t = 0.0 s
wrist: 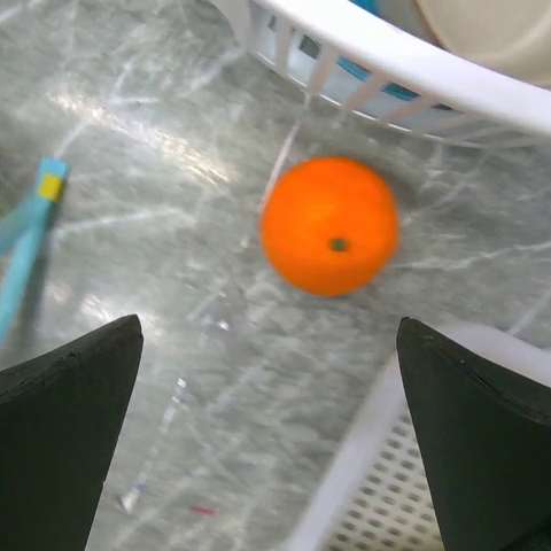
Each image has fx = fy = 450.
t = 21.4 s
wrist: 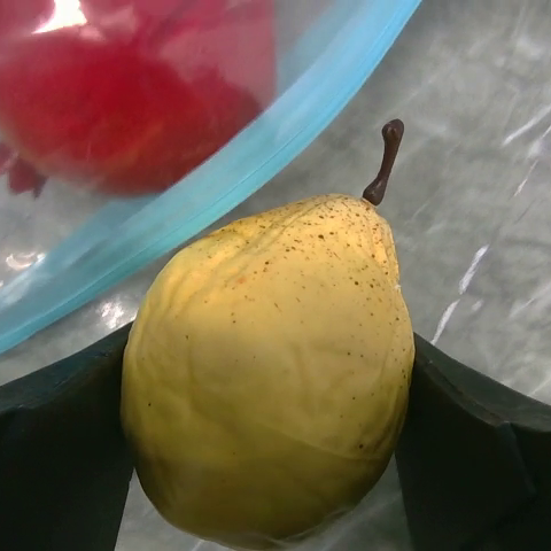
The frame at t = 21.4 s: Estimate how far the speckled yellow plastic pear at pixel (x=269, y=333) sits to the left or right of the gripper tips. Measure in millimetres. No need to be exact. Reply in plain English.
3 mm to the right, roughly.
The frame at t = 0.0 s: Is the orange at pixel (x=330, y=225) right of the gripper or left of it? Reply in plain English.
It's right for the orange at pixel (x=330, y=225).
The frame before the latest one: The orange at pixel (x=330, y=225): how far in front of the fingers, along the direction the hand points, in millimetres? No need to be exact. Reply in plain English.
I'd say 85 mm.
